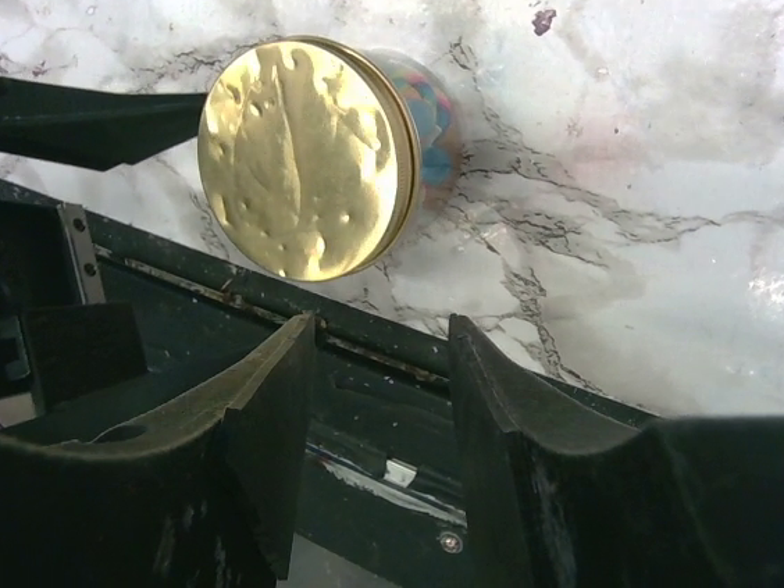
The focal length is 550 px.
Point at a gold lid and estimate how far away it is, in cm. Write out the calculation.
Pixel: (306, 149)
Endpoints: (307, 38), (307, 280)
Apparent size = 280 - 38 = 242 px
True size ≈ 8.0 cm
Depth = focal length * true size / apparent size = 550 * 8.0 / 242 = 18.2 cm
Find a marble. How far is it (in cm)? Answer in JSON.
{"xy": [640, 239], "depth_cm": 20.7}
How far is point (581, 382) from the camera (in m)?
0.231
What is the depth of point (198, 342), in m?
0.321
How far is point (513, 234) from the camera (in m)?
0.227
